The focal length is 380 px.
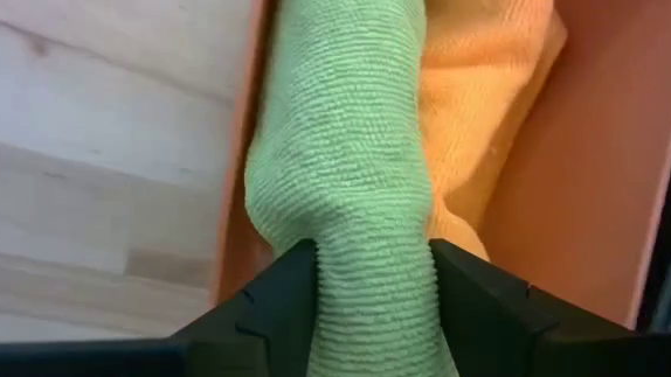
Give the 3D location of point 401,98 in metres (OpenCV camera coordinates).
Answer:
(0.019, -0.025, 0.107)

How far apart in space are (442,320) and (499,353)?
0.086 feet

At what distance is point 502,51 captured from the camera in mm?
151

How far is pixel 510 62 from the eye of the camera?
15.3 cm

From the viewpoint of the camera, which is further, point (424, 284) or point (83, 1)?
point (83, 1)

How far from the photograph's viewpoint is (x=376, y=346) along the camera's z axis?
0.288 feet

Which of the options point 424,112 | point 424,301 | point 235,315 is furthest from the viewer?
point 424,112

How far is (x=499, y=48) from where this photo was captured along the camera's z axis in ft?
0.49

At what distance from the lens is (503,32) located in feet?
0.48

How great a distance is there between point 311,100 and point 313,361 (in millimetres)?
67

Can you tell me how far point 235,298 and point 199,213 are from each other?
0.11 m

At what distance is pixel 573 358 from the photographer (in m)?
0.05

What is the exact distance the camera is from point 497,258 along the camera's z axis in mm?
183

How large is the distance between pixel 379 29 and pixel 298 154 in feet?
0.14

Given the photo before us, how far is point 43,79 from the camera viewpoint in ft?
0.51

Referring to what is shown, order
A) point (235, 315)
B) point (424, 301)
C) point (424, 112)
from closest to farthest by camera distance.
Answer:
point (235, 315)
point (424, 301)
point (424, 112)

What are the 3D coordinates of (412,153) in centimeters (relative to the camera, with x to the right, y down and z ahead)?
(2.1, -1.0, 10.5)

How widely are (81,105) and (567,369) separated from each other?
184mm

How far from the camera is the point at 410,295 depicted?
9.0cm

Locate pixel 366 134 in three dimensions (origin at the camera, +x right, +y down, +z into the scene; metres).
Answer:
(0.008, -0.014, 0.100)

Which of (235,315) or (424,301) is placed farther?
(424,301)

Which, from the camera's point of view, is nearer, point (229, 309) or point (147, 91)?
point (229, 309)

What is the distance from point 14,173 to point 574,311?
0.20 meters
